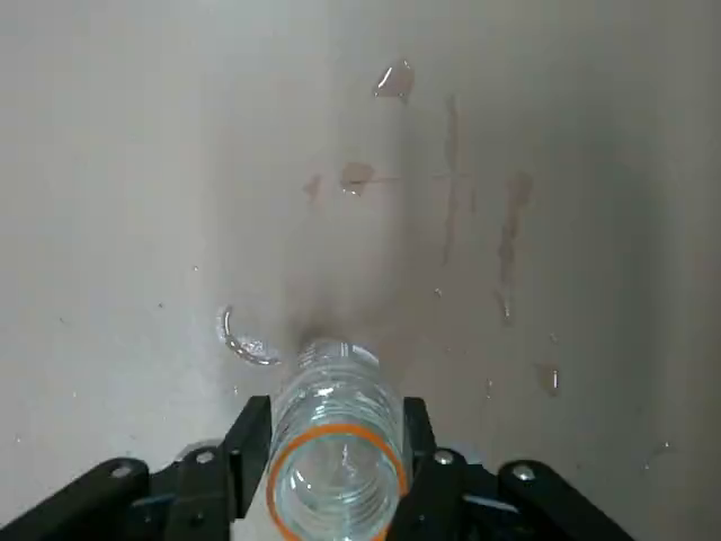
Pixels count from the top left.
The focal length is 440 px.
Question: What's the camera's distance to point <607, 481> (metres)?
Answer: 0.234 metres

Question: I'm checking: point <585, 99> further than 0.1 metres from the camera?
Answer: Yes

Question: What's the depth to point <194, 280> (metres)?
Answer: 0.228 metres

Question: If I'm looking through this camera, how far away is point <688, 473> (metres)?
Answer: 0.234 metres

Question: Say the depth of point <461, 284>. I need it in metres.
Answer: 0.227 metres

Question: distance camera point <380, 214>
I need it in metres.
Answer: 0.225 metres

